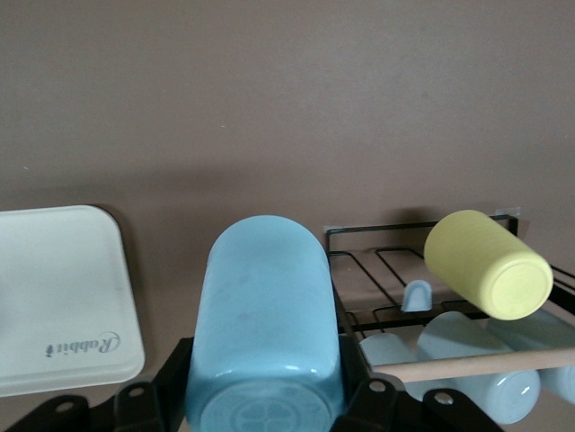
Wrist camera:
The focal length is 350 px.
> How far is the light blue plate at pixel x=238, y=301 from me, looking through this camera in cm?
Not in the image
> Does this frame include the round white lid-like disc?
No
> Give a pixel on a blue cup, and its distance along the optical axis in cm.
x=266, y=334, 12.7 centimeters
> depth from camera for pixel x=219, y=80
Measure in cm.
Roughly 35.5 centimeters
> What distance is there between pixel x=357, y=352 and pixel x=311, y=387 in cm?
Roughly 2.8 centimeters
